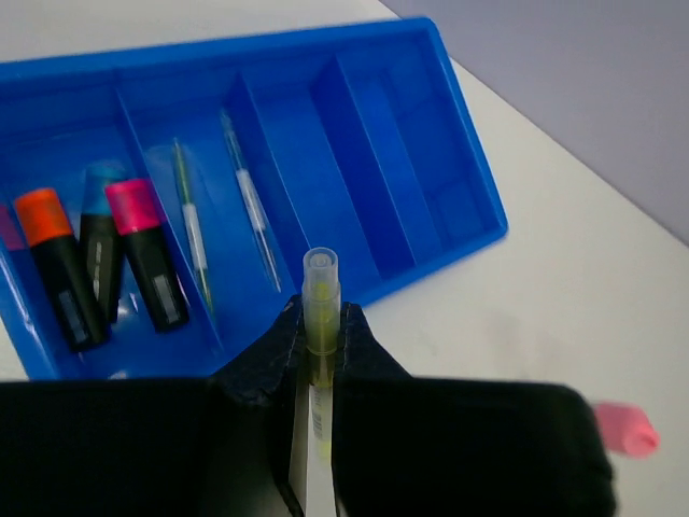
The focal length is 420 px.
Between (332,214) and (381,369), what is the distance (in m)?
0.300

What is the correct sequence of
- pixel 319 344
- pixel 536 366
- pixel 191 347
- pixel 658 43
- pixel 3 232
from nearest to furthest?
pixel 319 344, pixel 3 232, pixel 191 347, pixel 658 43, pixel 536 366

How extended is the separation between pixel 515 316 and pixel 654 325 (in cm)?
28.2

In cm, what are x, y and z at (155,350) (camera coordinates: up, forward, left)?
(-6.2, 29.8, 13.4)

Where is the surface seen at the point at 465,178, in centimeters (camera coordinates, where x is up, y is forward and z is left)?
(7.5, 37.4, -10.7)

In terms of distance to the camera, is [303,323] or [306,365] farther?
[303,323]

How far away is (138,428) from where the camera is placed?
32mm

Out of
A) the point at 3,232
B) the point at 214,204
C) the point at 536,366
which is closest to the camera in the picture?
the point at 3,232

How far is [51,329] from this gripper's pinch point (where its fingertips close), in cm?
17.9

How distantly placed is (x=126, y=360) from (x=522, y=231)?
427 millimetres

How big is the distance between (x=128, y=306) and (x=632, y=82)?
515 mm

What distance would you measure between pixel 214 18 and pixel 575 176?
47.2 cm

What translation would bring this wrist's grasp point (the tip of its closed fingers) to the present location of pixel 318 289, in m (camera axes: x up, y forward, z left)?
(0.010, -0.042, 0.001)

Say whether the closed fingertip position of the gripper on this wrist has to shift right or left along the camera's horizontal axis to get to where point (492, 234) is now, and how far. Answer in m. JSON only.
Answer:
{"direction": "right", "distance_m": 0.131}

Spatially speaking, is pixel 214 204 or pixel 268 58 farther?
pixel 214 204

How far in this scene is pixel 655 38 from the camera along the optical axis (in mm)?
382

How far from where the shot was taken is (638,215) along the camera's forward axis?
0.615 metres

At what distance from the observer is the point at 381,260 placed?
381 millimetres

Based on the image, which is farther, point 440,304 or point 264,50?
point 440,304

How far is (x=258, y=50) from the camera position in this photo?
0.910ft

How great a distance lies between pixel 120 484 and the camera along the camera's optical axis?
29 mm

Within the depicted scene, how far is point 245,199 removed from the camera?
33.5 cm

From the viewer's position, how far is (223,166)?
33.6 cm

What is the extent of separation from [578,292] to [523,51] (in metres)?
0.295

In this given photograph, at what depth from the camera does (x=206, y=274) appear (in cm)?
31.6

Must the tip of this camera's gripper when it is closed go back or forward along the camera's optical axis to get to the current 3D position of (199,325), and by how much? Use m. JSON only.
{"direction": "forward", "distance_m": 0.157}

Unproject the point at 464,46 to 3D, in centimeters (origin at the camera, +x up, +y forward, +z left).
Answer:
(23.4, 45.6, -13.1)
